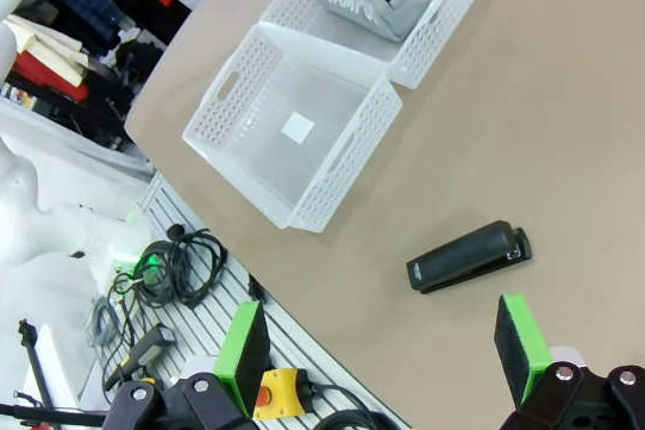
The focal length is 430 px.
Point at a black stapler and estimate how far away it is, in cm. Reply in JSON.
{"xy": [470, 255], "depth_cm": 38.1}
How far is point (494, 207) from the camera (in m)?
0.435
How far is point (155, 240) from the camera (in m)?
0.920
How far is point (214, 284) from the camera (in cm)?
78.6
